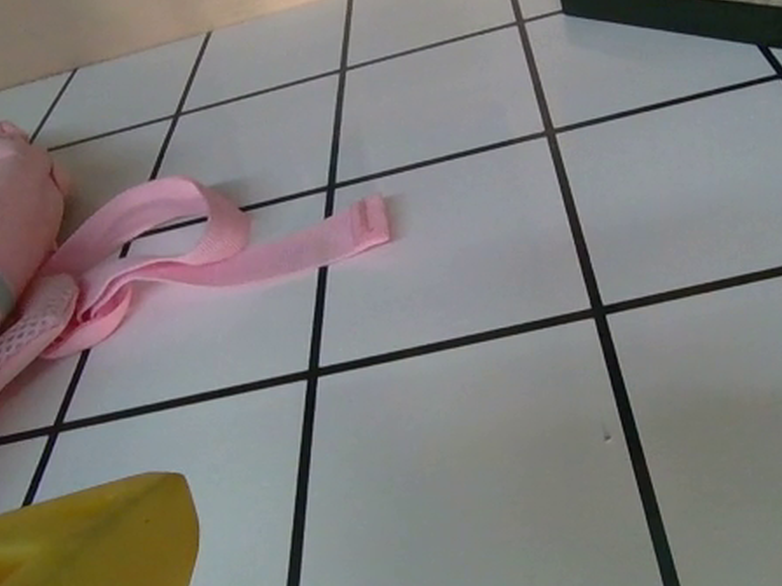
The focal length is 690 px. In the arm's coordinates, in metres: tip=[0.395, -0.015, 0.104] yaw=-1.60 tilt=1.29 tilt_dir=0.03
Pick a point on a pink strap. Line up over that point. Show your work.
Pink strap: pixel (236, 245)
Where the gripper would land: below the picture
Error right in the picture ≈ -0.126 m
Error up in the picture ≈ 0.170 m
Picture right, in the arm's axes = (cos(yaw), sin(yaw)) = (cos(-1.60), sin(-1.60)) = (-0.029, -1.000)
Picture up, in the arm's axes = (-sin(yaw), cos(yaw)) = (1.000, -0.029)
Move = error right · picture right + error up · picture up = -0.126 · (-0.029, -1.000) + 0.170 · (1.000, -0.029) = (0.174, 0.121) m
New position = tip + move = (0.395, -0.015) + (0.174, 0.121) = (0.569, 0.106) m
Length of the move = √(0.174² + 0.121²) = 0.212 m
Lined up to begin with (within 0.02 m)? 0.212 ≥ 0.02, so no
